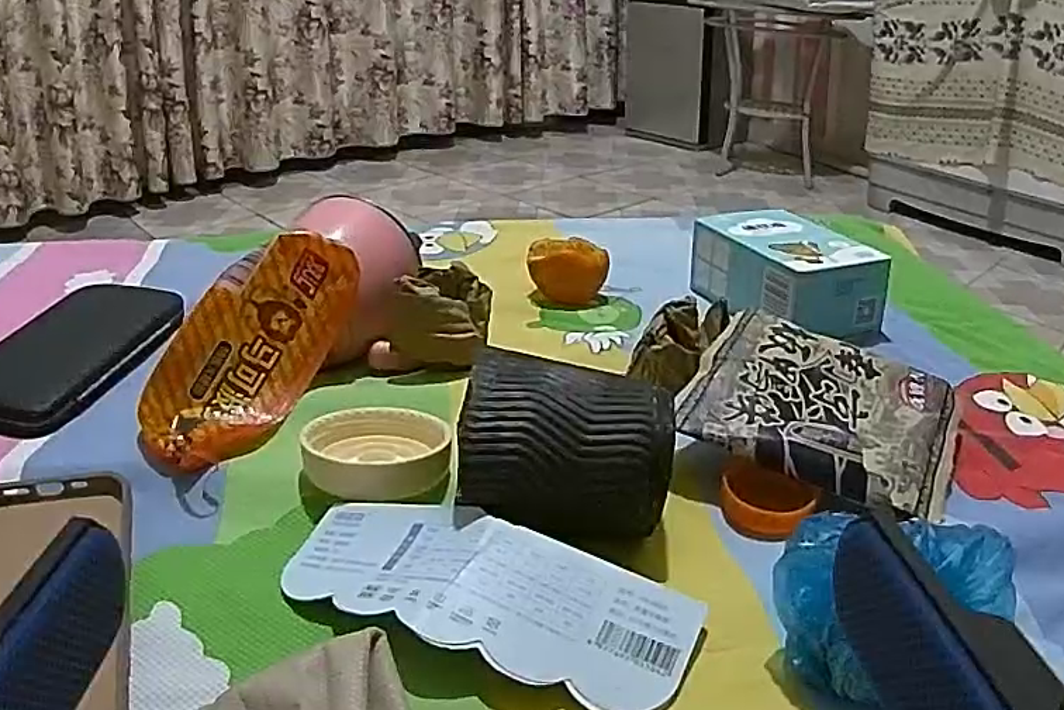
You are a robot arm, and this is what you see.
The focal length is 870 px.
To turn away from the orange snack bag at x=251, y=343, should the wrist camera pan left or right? right
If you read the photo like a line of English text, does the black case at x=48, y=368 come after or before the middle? before
